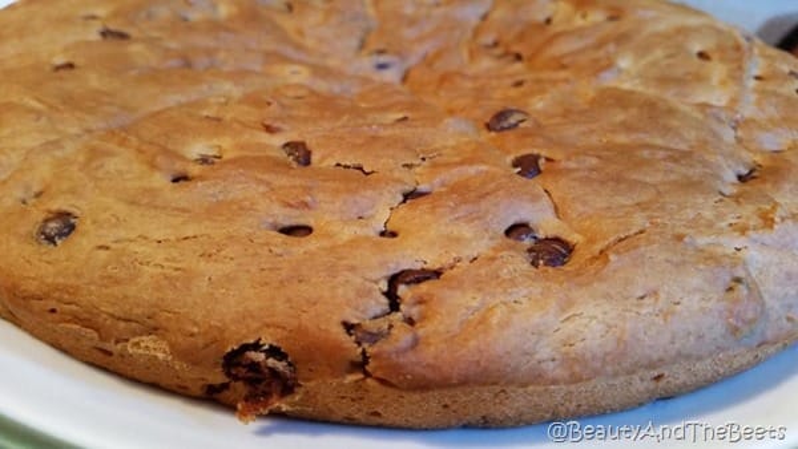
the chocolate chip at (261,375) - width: 12 mm
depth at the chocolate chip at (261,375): 236 mm
